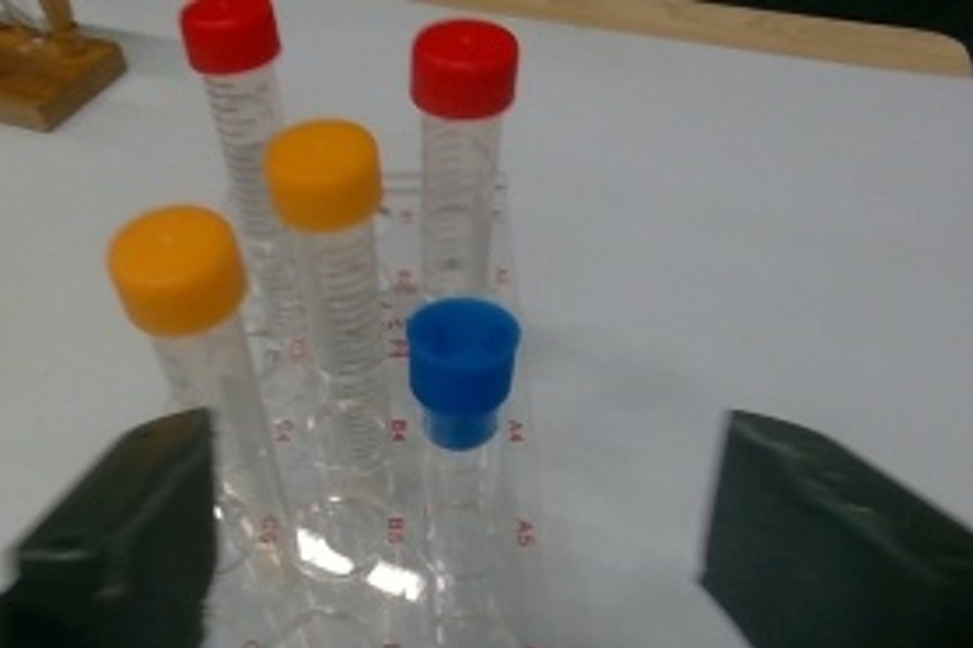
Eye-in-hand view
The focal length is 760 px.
[request] how far the orange cap at (173, 253) from the blue cap at (463, 327)
(Unit: cm) Reply in plain English.
[reply] As the crow flies, the orange cap at (173, 253) to the blue cap at (463, 327) is 5 cm.
[request] teleop here, will the orange cap at (173, 253) fit between the pads at 3 cm open?
[reply] yes
[request] Measure longest side of the blue cap at (463, 327). (Unit: cm) Reply in plain English.
[reply] The real-world length of the blue cap at (463, 327) comes to approximately 2 cm.
